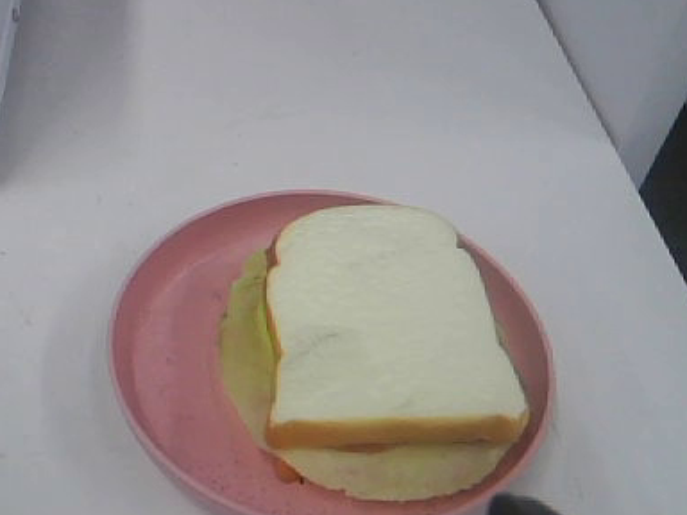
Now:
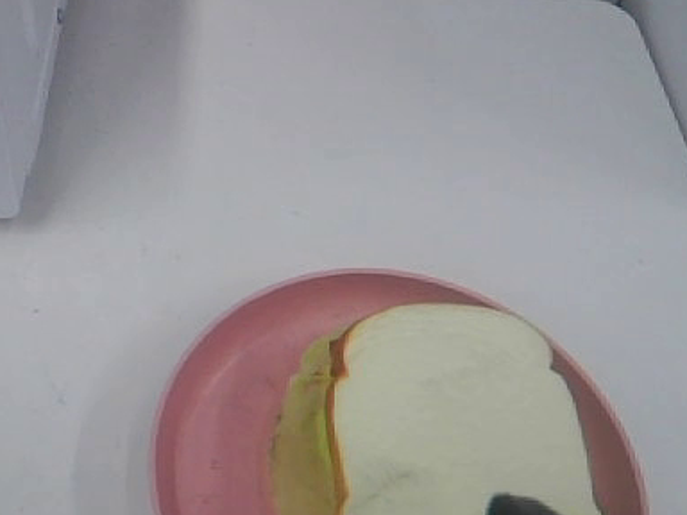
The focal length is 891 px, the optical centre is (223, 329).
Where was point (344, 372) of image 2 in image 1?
[276, 262]
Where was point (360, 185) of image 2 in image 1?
[291, 137]
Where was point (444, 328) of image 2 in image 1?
[363, 223]
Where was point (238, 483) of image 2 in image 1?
[191, 375]
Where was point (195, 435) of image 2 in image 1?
[151, 339]
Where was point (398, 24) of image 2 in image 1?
[319, 11]
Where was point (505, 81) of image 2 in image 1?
[418, 50]
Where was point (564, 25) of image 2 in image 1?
[469, 4]
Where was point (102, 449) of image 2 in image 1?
[67, 356]
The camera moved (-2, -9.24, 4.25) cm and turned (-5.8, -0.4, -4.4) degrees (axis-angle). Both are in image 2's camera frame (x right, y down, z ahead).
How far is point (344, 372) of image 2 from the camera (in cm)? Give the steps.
In image 1: (276, 262)
Lens distortion: small
Corrected for the turn = (276, 262) rotated by (5.8, 0.4, 4.4) degrees = (291, 175)
Disparity in y = 175 - 372 = -197 px
Pixels from centre = 175 - 329 = -154 px
Depth = (focal length * move down - pixels from centre * move ahead) / disparity = (891 * (-9.24) - (-154) * 4.25) / (-197) = (-8232.84 - (-654.5)) / (-197) = -7578.34 / (-197) = 38.5 cm
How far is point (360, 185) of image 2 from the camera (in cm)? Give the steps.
In image 1: (291, 137)
Lens distortion: small
Corrected for the turn = (291, 137) rotated by (5.8, 0.4, 4.4) degrees = (318, 46)
Disparity in y = 46 - 185 = -139 px
Pixels from centre = 46 - 329 = -283 px
Depth = (focal length * move down - pixels from centre * move ahead) / disparity = (891 * (-9.24) - (-283) * 4.25) / (-139) = (-8232.84 - (-1202.75)) / (-139) = -7030.09 / (-139) = 50.6 cm
